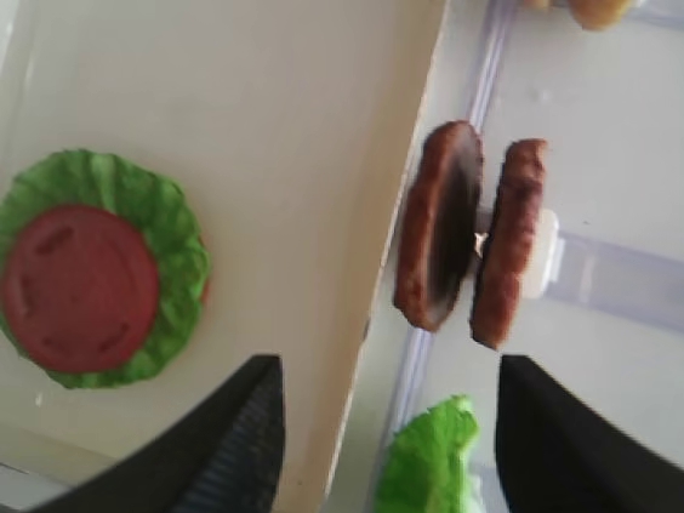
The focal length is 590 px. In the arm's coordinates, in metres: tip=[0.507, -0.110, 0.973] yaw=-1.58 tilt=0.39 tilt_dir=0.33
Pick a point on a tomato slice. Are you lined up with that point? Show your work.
Tomato slice: at (79, 285)
Where the gripper would land: (428, 331)
Error right in the picture ≈ -0.177 m
Error up in the picture ≈ 0.015 m
Picture right, in the arm's axes = (cos(yaw), sin(yaw)) = (cos(-1.58), sin(-1.58)) = (-0.009, -1.000)
Picture up, in the arm's axes = (-sin(yaw), cos(yaw)) = (1.000, -0.009)
Move = error right × picture right + error up × picture up = -0.177 × (-0.009, -1.000) + 0.015 × (1.000, -0.009) = (0.017, 0.177) m
Goal = tip + move = (0.507, -0.110) + (0.017, 0.177) = (0.524, 0.067) m
Length of the move = √(0.017² + 0.177²) = 0.178 m
Lined up (within 0.02 m)? 0.178 ≥ 0.02, so no
